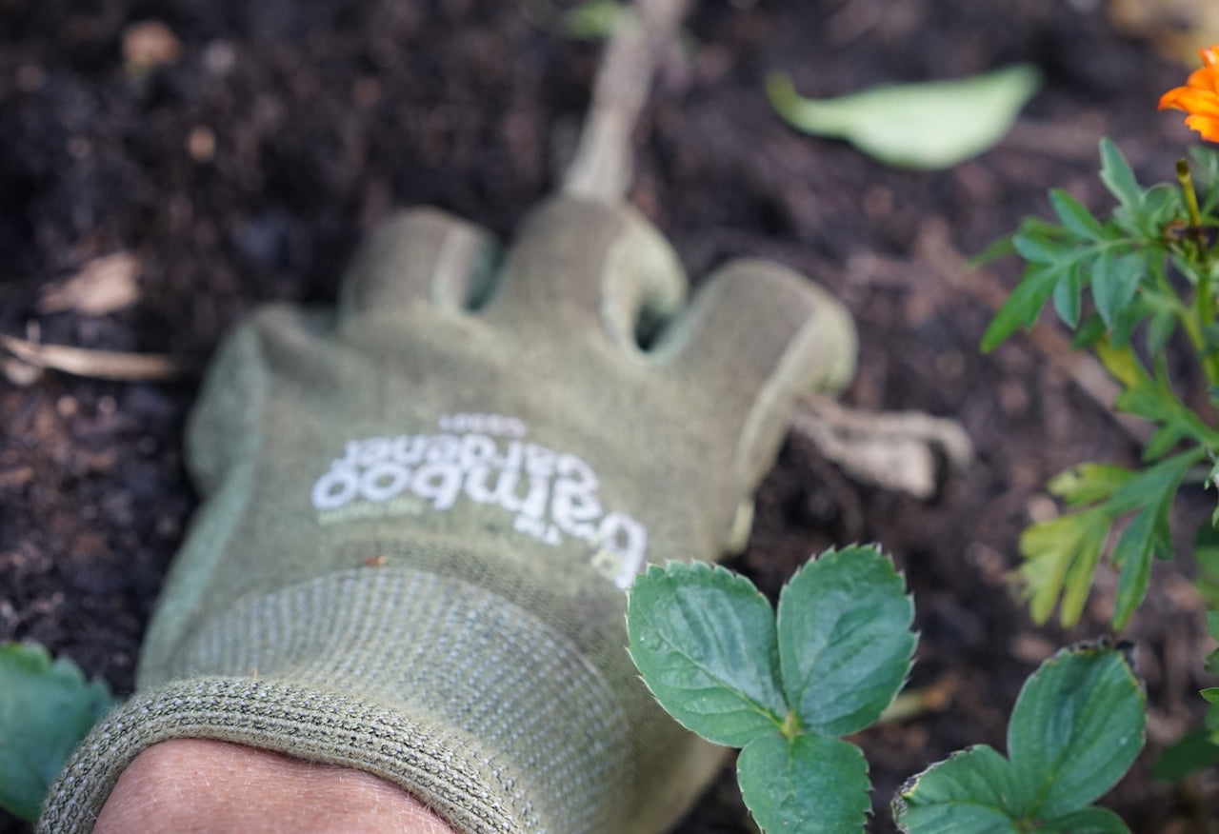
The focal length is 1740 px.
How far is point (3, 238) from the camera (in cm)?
43.7
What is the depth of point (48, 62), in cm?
46.7
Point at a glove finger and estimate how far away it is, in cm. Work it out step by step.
Position in the image: (758, 351)
Edge pixels: (734, 468), (780, 266)
Span in the image = sqrt((780 - 734)^2 + (468 - 266)^2) = 207 px
Physical span ≈ 5.0 cm
Depth = focal length * physical span / span in the image = 1740 * 5.0 / 207 = 42.0 cm
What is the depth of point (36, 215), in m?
0.439
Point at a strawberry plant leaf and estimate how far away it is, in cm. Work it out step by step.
Position in the image: (845, 641)
Edge pixels: (830, 733), (857, 547)
Span in the image = sqrt((857 - 830)^2 + (733 - 547)^2) = 188 px
Physical span ≈ 3.5 cm
Depth = focal length * physical span / span in the image = 1740 * 3.5 / 188 = 32.4 cm
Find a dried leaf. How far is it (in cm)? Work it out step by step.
Position in the image: (96, 287)
Edge pixels: (38, 308), (139, 270)
Span in the image = sqrt((139 - 38)^2 + (308 - 270)^2) = 108 px
Physical span ≈ 2.7 cm
Depth = focal length * physical span / span in the image = 1740 * 2.7 / 108 = 43.5 cm
